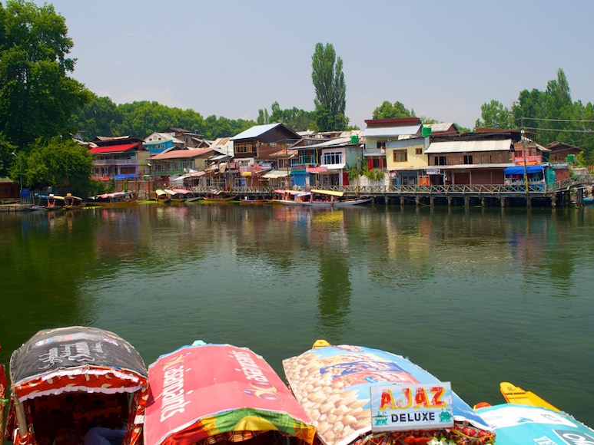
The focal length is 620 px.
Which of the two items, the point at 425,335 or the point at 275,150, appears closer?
the point at 425,335

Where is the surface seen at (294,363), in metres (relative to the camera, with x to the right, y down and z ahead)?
(-0.04, 2.42, 10.64)

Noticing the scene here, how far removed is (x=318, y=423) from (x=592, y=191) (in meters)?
66.7

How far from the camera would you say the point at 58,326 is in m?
16.9

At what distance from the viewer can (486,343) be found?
48.8 ft

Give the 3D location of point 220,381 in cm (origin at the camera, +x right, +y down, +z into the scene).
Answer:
(-102, 213, 832)

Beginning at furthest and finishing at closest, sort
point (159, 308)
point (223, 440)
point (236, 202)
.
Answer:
point (236, 202)
point (159, 308)
point (223, 440)

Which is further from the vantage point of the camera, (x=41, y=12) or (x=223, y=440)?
(x=41, y=12)

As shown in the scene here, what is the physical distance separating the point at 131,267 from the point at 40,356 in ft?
59.2

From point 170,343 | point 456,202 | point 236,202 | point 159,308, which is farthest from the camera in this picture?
point 236,202

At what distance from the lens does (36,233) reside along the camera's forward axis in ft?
129

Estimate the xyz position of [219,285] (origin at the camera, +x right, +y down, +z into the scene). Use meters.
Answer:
(-2.80, 2.26, 22.42)

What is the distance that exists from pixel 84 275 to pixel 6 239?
1435cm

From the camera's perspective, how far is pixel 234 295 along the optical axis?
20.6 metres

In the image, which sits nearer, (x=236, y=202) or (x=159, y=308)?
(x=159, y=308)

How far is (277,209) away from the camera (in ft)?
191

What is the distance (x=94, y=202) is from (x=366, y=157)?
2909cm

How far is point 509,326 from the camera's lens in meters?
16.3

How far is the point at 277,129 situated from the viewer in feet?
249

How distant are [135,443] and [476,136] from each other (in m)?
52.9

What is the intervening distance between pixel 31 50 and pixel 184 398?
56.8m

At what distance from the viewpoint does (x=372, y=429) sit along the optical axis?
7.35m

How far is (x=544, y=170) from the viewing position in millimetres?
50881
